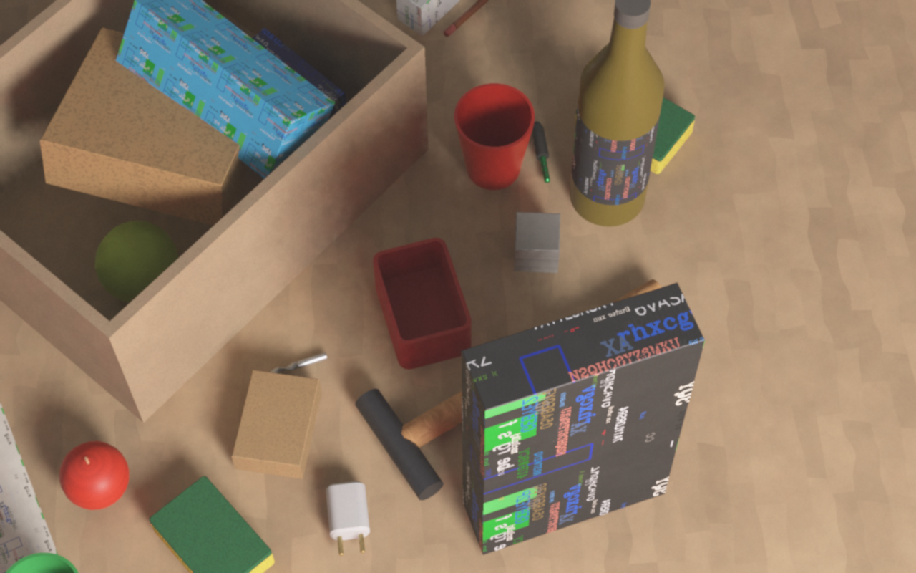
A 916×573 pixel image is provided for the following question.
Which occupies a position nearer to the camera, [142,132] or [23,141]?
[142,132]

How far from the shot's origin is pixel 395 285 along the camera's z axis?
64.04 inches

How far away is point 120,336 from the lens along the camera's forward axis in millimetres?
1427

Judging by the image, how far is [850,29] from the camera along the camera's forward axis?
5.832 ft

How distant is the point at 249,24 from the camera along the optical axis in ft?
5.80

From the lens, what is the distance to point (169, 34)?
5.015 feet

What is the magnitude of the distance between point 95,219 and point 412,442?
0.40 m

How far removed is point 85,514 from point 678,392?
21.93 inches

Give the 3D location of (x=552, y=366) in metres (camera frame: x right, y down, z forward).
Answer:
(0.070, 0.059, 1.248)

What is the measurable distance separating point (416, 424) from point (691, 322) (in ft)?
1.16

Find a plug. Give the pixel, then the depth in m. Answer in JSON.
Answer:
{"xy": [541, 148], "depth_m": 1.691}

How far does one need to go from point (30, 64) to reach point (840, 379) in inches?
32.28

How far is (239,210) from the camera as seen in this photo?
1.47m

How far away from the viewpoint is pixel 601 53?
4.877ft

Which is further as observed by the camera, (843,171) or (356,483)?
(843,171)

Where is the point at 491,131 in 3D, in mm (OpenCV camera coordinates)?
(34, -155, 1687)

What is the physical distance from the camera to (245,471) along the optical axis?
1.54 metres

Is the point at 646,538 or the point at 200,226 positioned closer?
the point at 646,538
